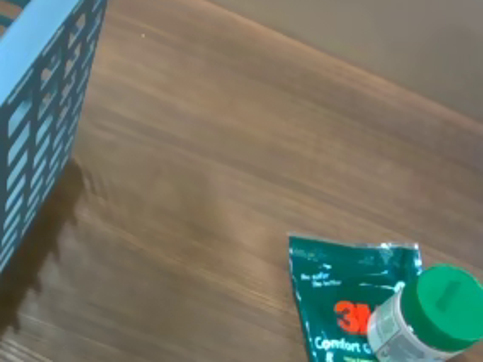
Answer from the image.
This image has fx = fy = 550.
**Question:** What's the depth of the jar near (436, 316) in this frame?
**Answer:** Approx. 41.5 centimetres

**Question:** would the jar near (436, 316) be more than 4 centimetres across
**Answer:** Yes

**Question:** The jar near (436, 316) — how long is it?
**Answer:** Approx. 10.1 centimetres

